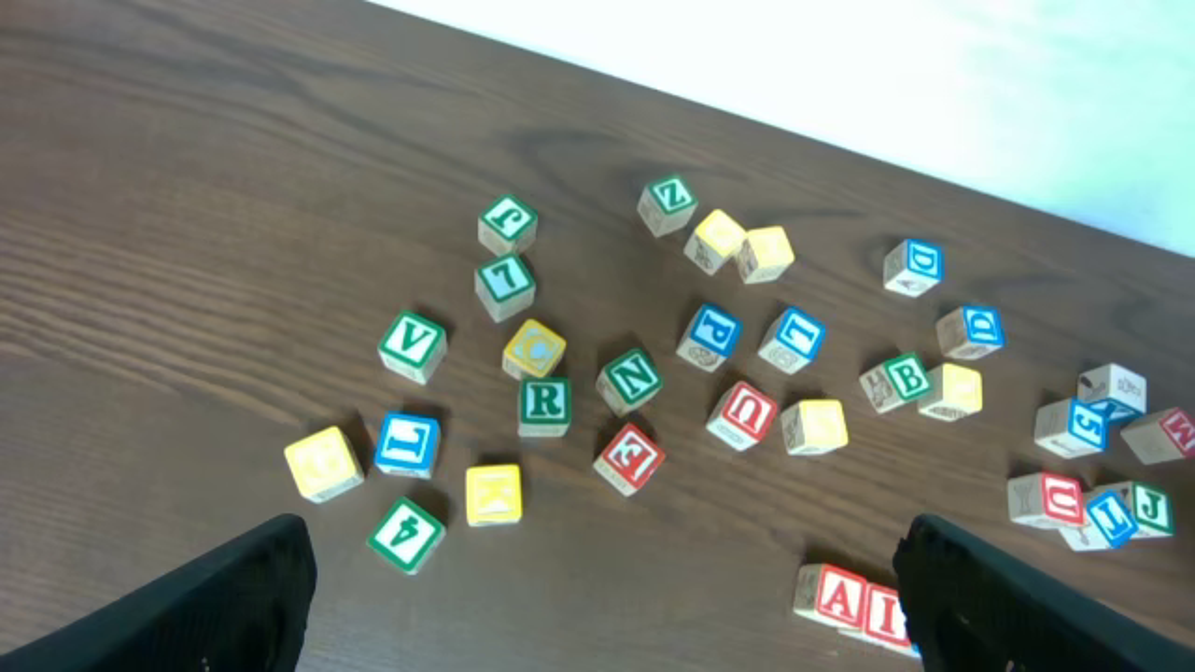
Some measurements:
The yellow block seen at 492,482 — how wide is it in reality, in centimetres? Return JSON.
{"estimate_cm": 2.9}
